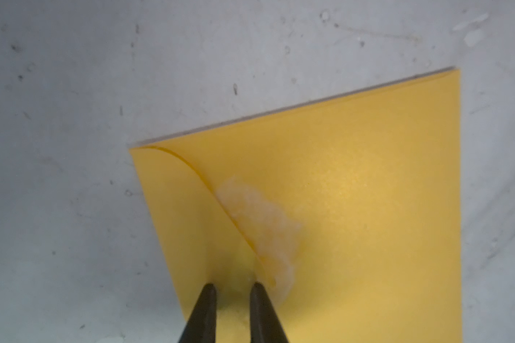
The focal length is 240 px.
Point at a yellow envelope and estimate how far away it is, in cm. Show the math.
Position in the image: (309, 199)
Opposite edges: (172, 279), (459, 211)
Apparent size = sqrt((459 - 172)^2 + (279 - 211)^2) = 295 px
Real size ≈ 11.0 cm
Depth = focal length * real size / apparent size = 240 * 11.0 / 295 = 8.9 cm
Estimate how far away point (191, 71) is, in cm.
7.9
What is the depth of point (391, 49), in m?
0.078
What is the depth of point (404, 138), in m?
0.084
